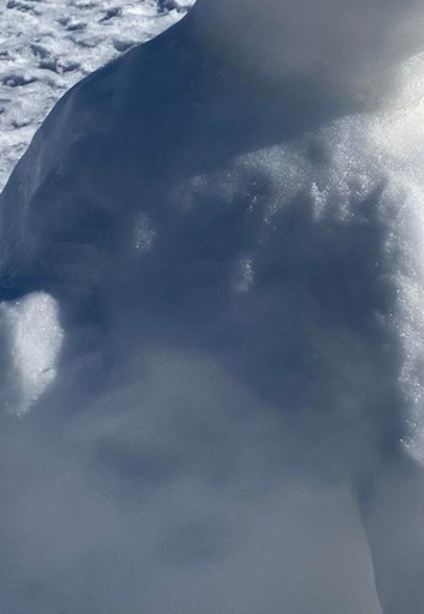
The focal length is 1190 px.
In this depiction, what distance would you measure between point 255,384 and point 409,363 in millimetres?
199

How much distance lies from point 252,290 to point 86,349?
0.22 meters

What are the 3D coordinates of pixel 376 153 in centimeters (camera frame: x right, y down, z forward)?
(23, -21, 162)

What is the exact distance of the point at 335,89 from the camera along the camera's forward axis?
5.39 ft

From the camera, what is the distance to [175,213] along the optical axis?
1.59 metres

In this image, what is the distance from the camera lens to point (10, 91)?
5575 mm

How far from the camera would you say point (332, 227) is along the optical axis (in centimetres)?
155

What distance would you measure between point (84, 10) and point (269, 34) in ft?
17.7

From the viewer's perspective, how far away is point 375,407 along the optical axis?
4.84 feet

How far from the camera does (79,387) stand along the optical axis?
60.2 inches

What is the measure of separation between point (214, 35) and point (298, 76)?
0.16 m

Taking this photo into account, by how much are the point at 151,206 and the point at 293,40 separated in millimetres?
304

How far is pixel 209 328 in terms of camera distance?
1.53 metres

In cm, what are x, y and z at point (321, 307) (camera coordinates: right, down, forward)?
(14, 0, 152)

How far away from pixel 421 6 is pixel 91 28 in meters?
5.10

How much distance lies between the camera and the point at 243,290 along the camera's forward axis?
154 centimetres

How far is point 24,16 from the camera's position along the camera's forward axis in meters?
6.69

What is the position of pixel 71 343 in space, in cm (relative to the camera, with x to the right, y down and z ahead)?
(-18, 5, 154)
